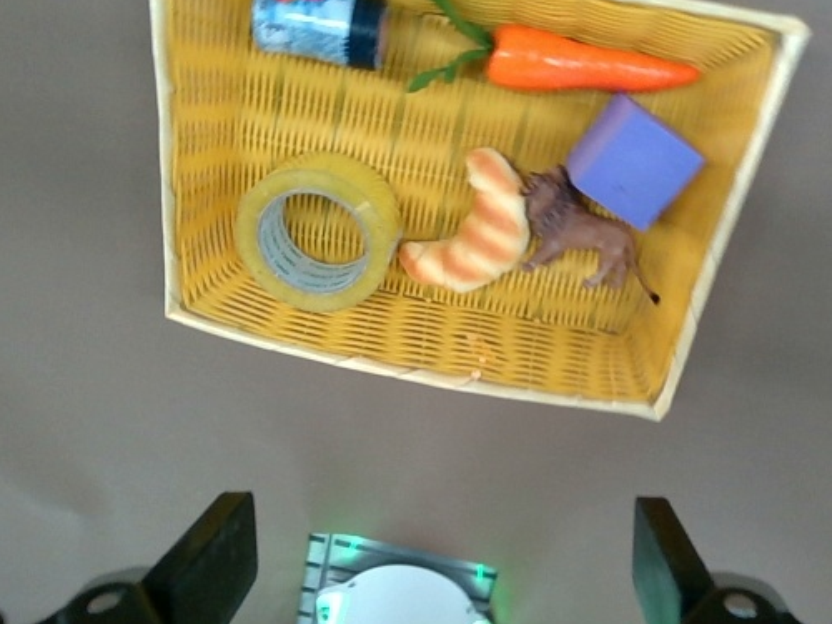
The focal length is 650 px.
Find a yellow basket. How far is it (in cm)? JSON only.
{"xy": [534, 336], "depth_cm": 52.0}
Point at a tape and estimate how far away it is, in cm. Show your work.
Position in the image: (320, 287)
Edge pixels: (257, 282), (385, 183)
Size in pixels = sqrt((385 - 257)^2 + (282 - 183)^2) = 162 px
Actual size ≈ 12.2 cm
Distance = focal length * actual size / size in pixels = 650 * 12.2 / 162 = 49.0 cm
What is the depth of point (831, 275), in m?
0.503
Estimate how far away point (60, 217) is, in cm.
51.7
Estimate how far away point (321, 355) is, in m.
0.489
